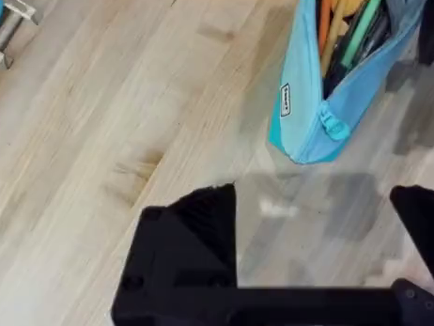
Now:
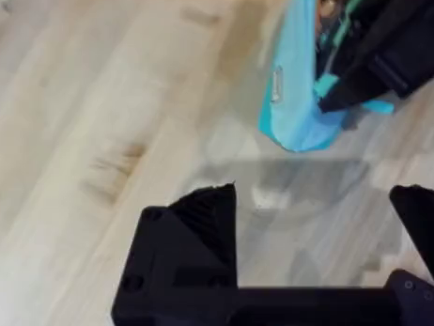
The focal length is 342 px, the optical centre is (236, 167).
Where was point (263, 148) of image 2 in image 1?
[274, 160]
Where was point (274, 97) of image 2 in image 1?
[284, 111]
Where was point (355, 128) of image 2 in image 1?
[361, 142]
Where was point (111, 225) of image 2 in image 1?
[128, 226]
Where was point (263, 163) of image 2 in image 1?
[273, 173]
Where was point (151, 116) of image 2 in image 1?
[168, 126]
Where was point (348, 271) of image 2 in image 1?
[351, 278]
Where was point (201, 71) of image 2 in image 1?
[216, 84]
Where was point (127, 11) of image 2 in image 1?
[148, 26]
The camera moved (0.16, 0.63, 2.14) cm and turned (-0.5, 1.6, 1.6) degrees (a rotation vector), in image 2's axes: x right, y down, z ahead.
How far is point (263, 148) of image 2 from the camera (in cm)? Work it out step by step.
In image 1: (274, 160)
Lens distortion: small
With the camera's turn undone = (274, 160) rotated by (0.5, -1.6, -1.6) degrees = (264, 156)
Disparity in y = 156 - 148 = 8 px, too small to triangulate
Estimated depth ≈ 36.5 cm
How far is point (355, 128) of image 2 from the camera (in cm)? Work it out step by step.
In image 1: (361, 142)
Lens distortion: small
With the camera's turn undone = (361, 142) rotated by (0.5, -1.6, -1.6) degrees = (350, 136)
Disparity in y = 136 - 128 = 8 px, too small to triangulate
Estimated depth ≈ 35.8 cm
